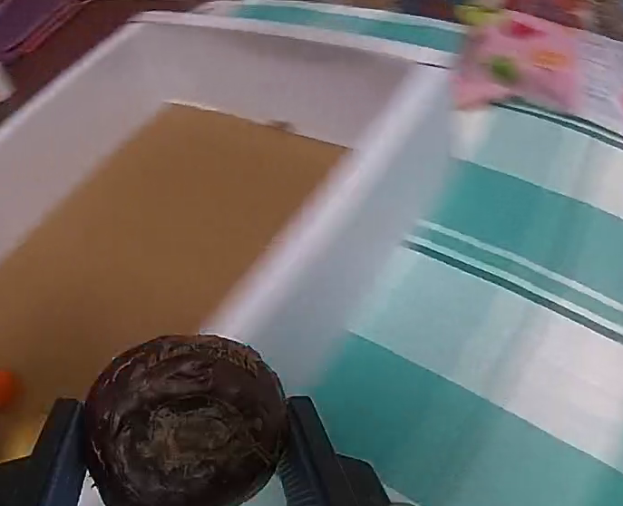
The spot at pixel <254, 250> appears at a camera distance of four hundred millimetres.
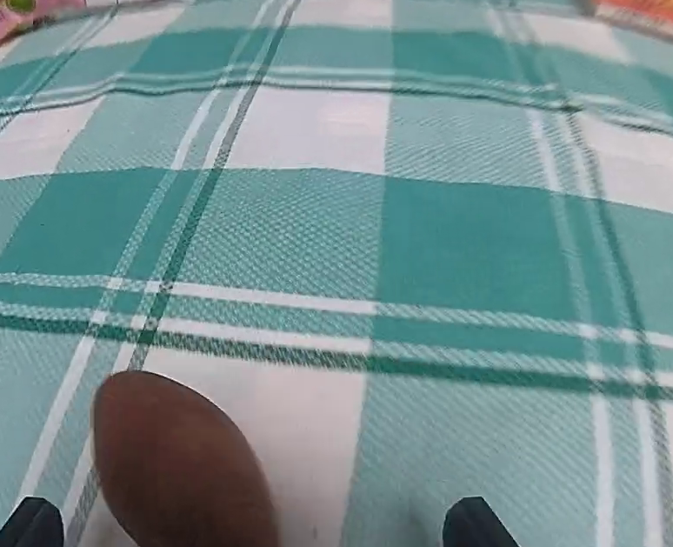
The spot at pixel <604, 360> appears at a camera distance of one hundred sixty-eight millimetres.
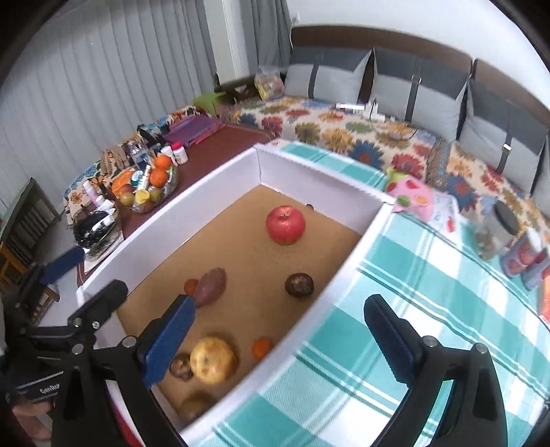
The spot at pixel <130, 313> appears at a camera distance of three hundred sixteen millimetres.
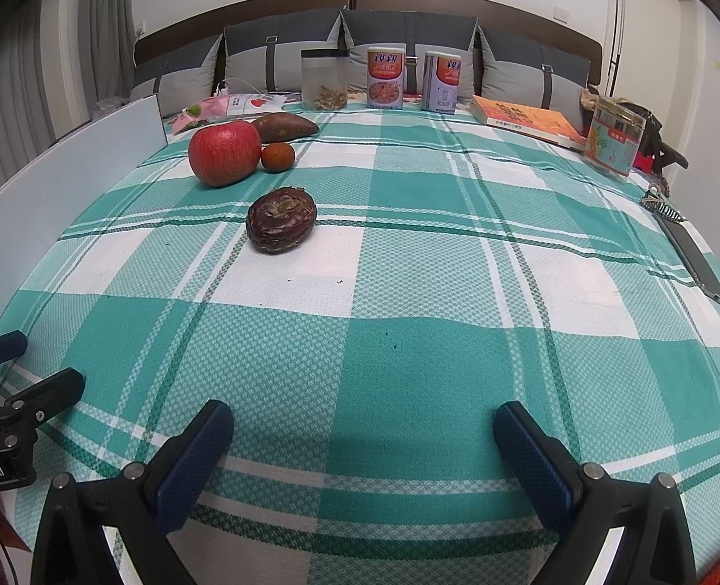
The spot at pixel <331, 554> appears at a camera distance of seventy millimetres.
